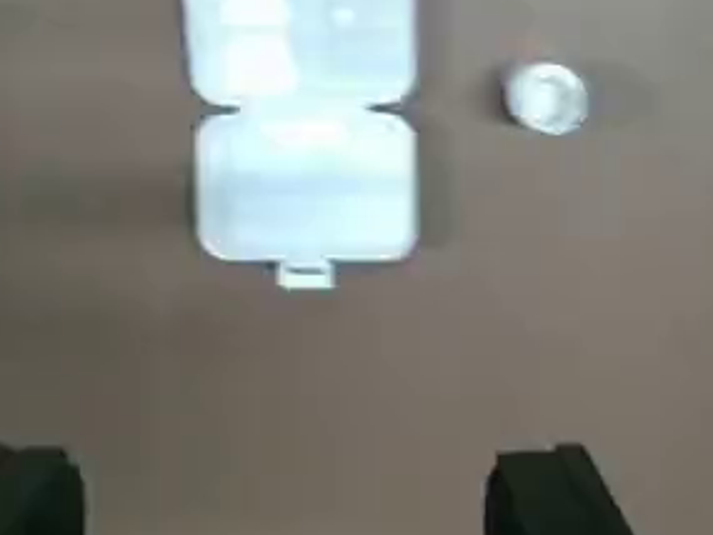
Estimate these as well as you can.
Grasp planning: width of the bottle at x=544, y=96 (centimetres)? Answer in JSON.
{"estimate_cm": 4.1}
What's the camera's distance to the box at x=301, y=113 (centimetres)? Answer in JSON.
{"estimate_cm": 49.0}
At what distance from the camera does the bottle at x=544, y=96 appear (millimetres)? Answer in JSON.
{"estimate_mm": 468}
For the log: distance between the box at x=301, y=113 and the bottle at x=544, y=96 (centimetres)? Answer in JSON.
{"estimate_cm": 12.0}
